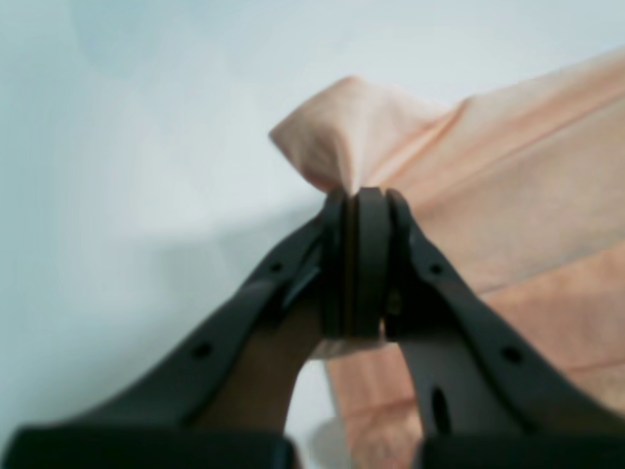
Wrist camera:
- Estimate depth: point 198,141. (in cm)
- 22.8 cm
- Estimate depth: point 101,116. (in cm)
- 25.6 cm
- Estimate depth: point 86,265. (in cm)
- 23.2 cm
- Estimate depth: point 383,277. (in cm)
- 9.2 cm
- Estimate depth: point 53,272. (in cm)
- 23.8 cm
